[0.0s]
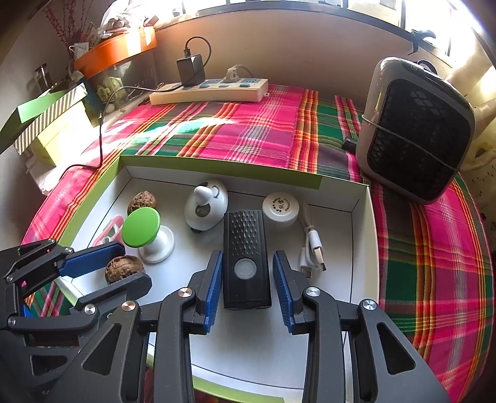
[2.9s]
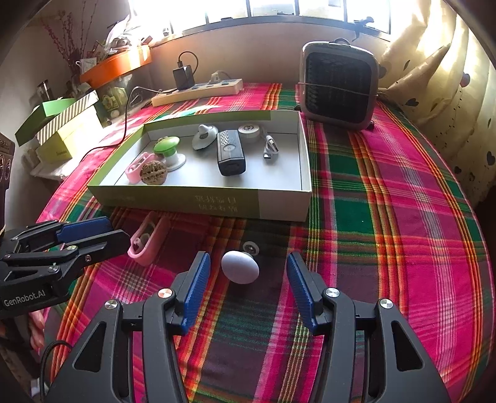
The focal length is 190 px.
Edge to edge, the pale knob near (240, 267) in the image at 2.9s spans 2.5 cm.
